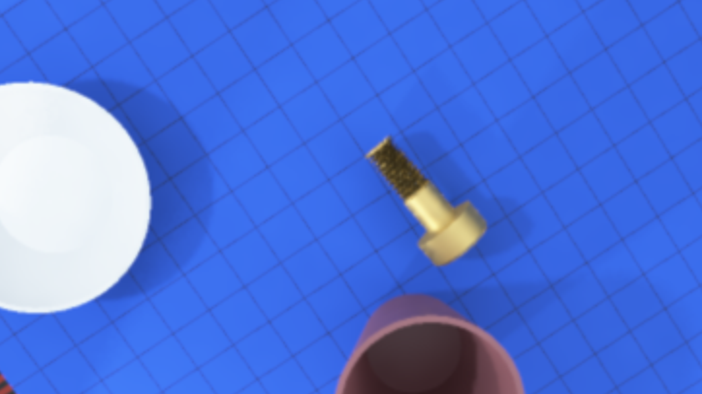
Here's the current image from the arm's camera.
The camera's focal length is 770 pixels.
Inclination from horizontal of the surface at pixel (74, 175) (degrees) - 0°
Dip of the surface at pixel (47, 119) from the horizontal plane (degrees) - 43°
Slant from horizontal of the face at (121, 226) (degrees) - 43°
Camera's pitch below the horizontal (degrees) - 85°
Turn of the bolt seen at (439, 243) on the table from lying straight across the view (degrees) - 49°
